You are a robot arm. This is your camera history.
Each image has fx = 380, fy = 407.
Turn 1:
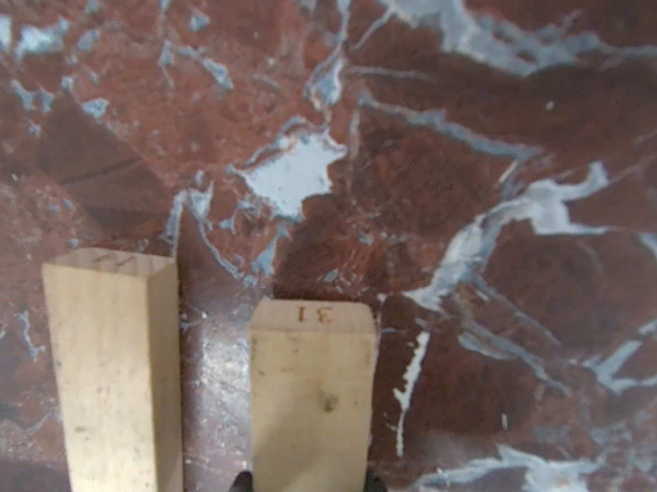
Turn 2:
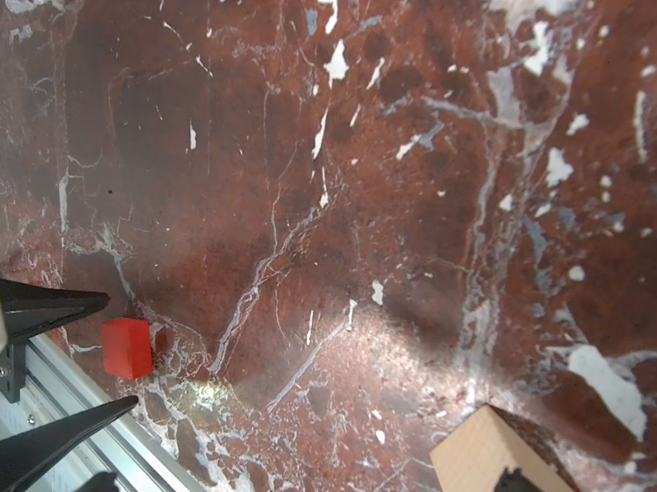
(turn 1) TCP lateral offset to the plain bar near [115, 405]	Left 4 centimetres.
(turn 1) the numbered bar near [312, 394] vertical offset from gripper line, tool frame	Up 3 centimetres.
